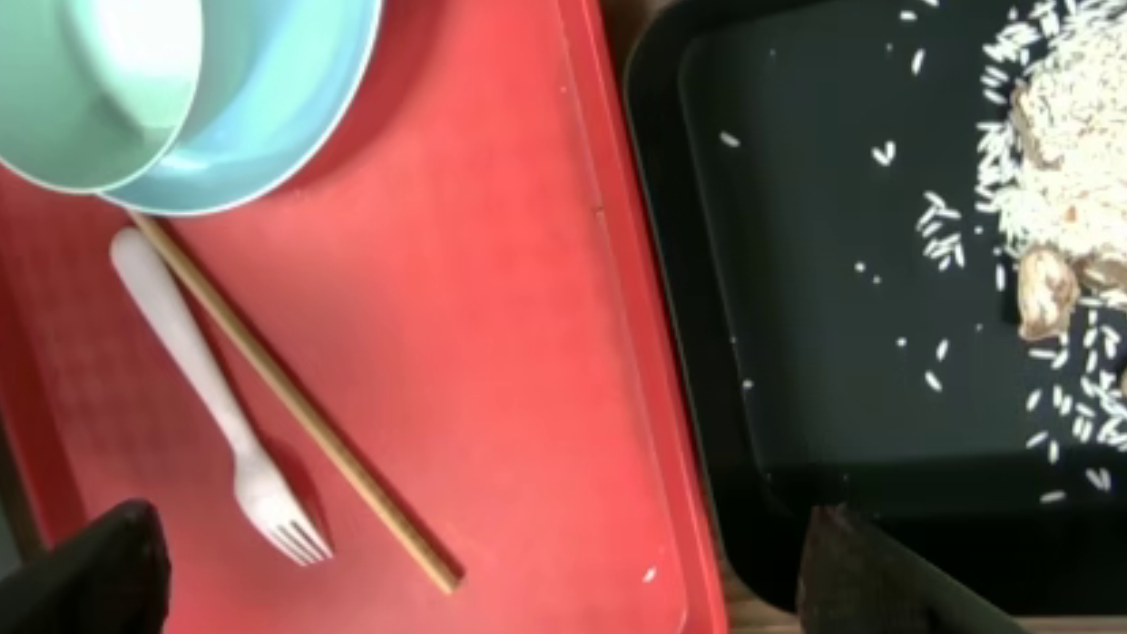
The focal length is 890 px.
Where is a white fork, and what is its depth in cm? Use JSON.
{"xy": [268, 504], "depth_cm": 35.5}
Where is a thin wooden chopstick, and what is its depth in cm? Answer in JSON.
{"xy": [287, 390], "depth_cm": 34.6}
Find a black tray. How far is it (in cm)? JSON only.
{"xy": [771, 61], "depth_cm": 26.6}
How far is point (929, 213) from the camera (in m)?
0.260
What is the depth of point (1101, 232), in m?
0.242
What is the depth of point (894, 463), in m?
0.279
